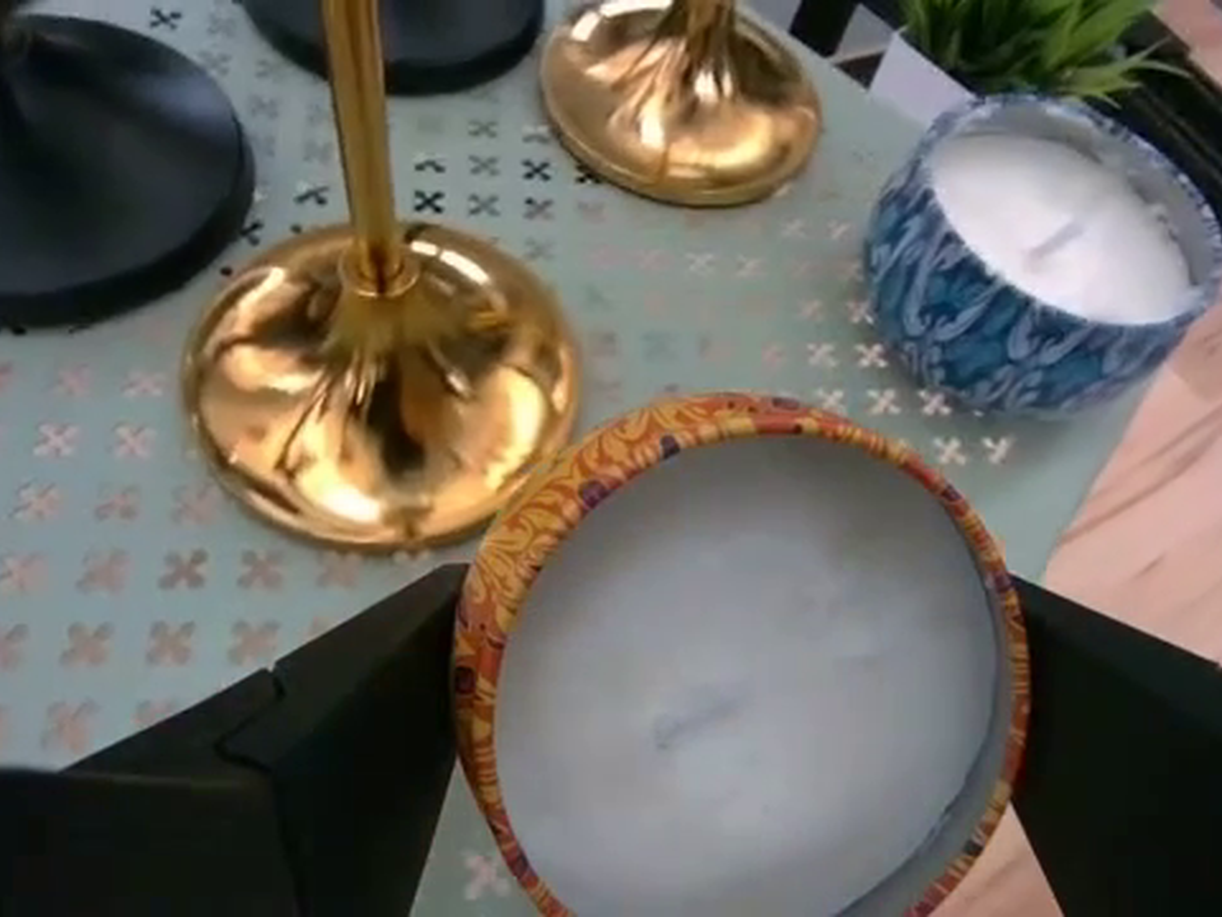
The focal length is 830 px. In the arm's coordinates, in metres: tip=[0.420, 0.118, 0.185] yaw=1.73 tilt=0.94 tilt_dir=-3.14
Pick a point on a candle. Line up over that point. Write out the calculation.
Candle: pixel (734, 648)
Going straight down, the gripper lands at: (720, 610)
Offset right in the picture ≈ -0.004 m
Offset up in the picture ≈ -0.012 m
Picture right, in the arm's axes = (cos(yaw), sin(yaw)) = (cos(1.73), sin(1.73)) = (-0.159, 0.987)
Picture up, in the arm's axes = (-sin(yaw), cos(yaw)) = (-0.987, -0.159)
Move = offset right * picture right + offset up * picture up = -0.004 * (-0.159, 0.987) + (-0.012) * (-0.987, -0.159) = (0.012, -0.002) m
Target = tip + move = (0.420, 0.118) + (0.012, -0.002) = (0.432, 0.116) m
Length of the move = sqrt(0.012^2 + (-0.002)^2) = 0.012 m
Lined up already (within 0.02 m)? 0.012 < 0.02, so yes
